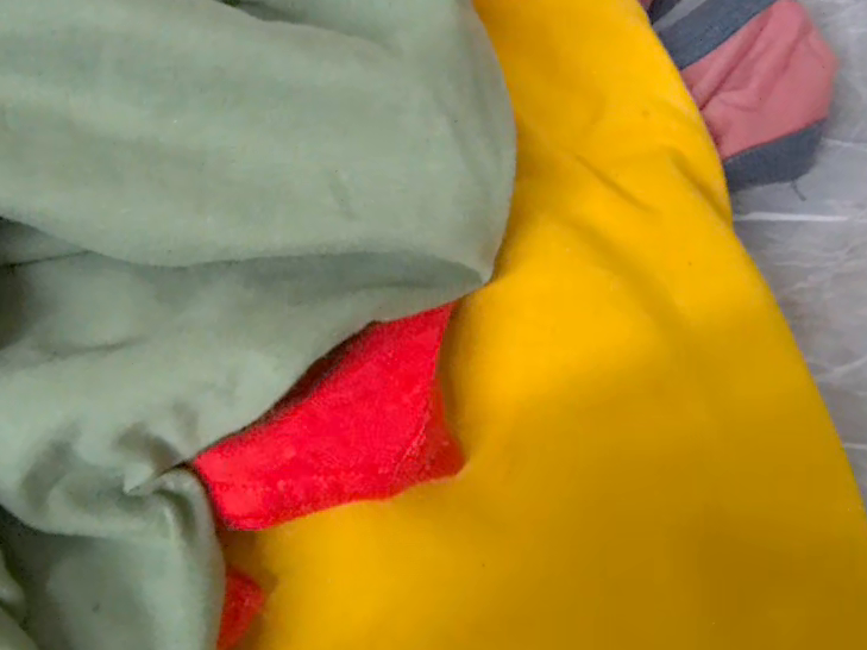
Prompt: Distance of the red cloth seen at x=350, y=438 from the lens? [millimeters]
Response: 185

Prompt: What does the pink fabric seen at x=762, y=81 measure across? [millimeters]
Response: 45

Prompt: Compute the depth of the pink fabric seen at x=762, y=81 in camera coordinates. [millimeters]
Response: 238

